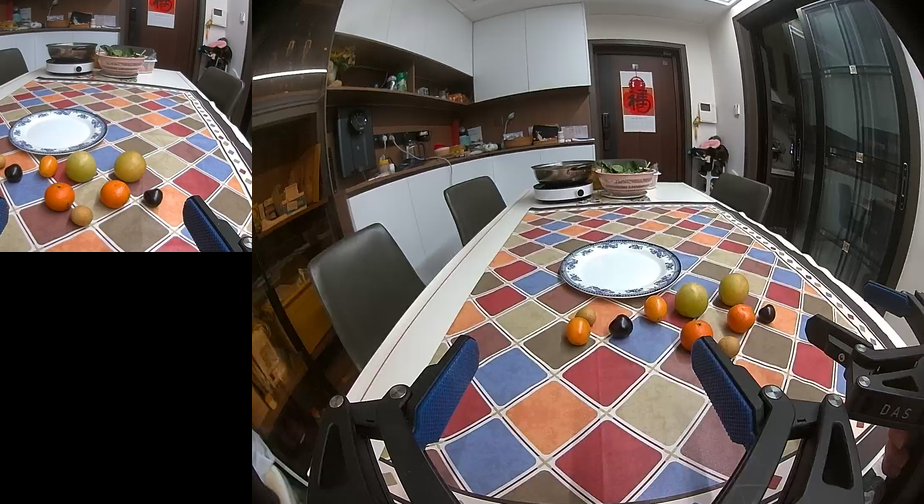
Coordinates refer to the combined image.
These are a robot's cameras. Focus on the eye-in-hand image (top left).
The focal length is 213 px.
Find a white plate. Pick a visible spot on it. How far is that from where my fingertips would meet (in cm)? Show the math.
Where the fingertips would meet: at (97, 192), depth ≈ 12.9 cm
White plate: at (58, 130), depth ≈ 47.5 cm
Forward = object depth − fingertip depth = 47.5 − 12.9 = 34.6 cm
Right of the fingertips ≈ -8.5 cm
Down from the fingertips ≈ -4.2 cm
Total distance = √(forward² + right² + down²) = √(34.6² + (-8.5)² + (-4.2)²) = 35.9 cm
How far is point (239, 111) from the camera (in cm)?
175.3
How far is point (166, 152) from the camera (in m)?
0.415
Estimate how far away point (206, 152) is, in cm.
41.8
